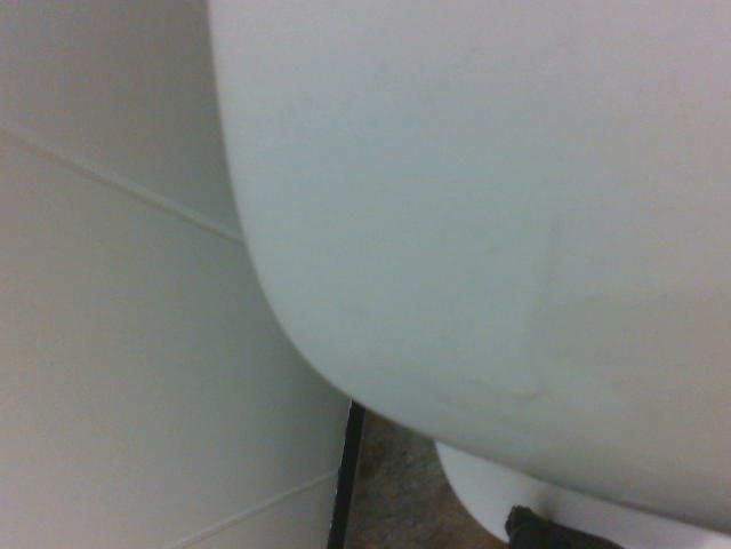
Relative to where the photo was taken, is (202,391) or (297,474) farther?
(297,474)

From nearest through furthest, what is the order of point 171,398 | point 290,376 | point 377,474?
point 171,398 < point 290,376 < point 377,474

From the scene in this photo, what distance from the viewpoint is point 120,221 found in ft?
1.09

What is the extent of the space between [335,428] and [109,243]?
42.3cm

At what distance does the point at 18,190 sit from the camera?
270 millimetres

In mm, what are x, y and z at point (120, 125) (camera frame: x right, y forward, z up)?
(-116, 327, 67)

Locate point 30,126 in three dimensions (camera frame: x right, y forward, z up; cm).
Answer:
(-13.1, 27.3, 5.5)

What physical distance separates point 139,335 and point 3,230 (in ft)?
0.35

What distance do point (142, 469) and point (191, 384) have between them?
2.30 inches

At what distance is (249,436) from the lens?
497 millimetres

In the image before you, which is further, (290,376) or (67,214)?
(290,376)

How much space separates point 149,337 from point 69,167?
10.4 cm

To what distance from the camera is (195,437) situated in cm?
42.0

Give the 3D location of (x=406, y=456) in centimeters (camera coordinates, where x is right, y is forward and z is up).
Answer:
(4.6, 81.3, -22.1)

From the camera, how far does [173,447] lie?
15.58 inches

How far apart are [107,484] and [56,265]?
0.378ft

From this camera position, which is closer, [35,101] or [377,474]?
[35,101]

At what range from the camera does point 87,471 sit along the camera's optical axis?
32.3 centimetres

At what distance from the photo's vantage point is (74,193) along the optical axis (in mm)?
301

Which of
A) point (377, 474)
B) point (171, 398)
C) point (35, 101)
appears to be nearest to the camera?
point (35, 101)

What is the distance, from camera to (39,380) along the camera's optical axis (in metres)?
0.29

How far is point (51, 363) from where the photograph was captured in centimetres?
29.5

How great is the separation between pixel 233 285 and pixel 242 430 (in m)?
0.11
